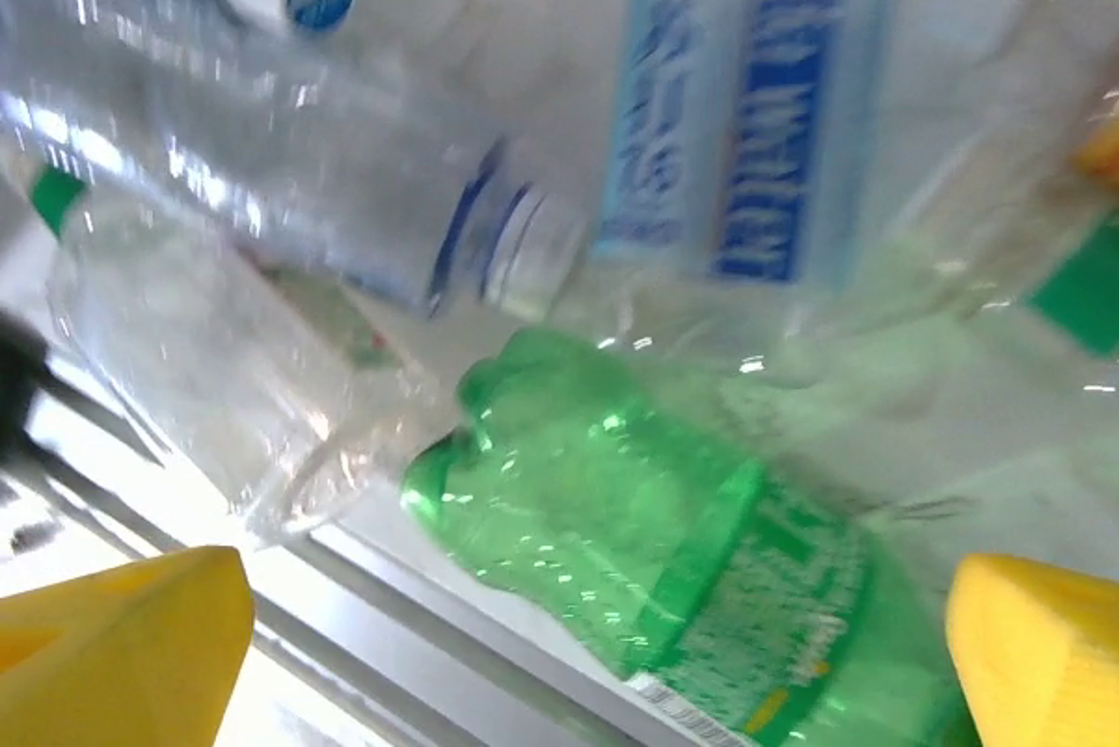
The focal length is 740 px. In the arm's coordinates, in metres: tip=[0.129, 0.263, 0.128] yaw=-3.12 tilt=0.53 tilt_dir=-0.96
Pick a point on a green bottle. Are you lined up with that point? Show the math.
Green bottle: at (754, 615)
Going straight down, the gripper lands at: (707, 466)
Offset right in the picture: about 0.012 m
Offset up in the picture: about -0.026 m
Picture right, in the arm's axes = (cos(yaw), sin(yaw)) = (cos(-3.12), sin(-3.12)) = (-1.000, -0.022)
Picture up, in the arm's axes = (-sin(yaw), cos(yaw)) = (0.022, -1.000)
Move = offset right * picture right + offset up * picture up = 0.012 * (-1.000, -0.022) + (-0.026) * (0.022, -1.000) = (-0.013, 0.026) m
Target = tip + move = (0.129, 0.263) + (-0.013, 0.026) = (0.116, 0.289) m
Length of the move = sqrt((-0.013)^2 + 0.026^2) = 0.029 m
Lined up (within 0.02 m)? 0.029 >= 0.02, so no
